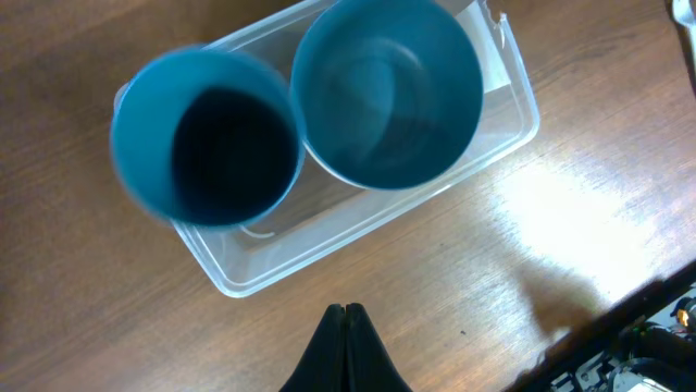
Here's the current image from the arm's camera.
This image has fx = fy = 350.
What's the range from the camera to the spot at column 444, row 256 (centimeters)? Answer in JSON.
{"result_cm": 41.9}
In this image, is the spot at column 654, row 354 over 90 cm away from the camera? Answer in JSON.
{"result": false}
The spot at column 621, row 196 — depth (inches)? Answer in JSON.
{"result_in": 17.9}
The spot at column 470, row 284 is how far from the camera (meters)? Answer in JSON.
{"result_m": 0.428}
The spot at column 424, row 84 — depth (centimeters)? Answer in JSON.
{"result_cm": 35.9}
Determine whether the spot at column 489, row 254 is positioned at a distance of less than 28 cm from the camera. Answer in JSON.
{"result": false}
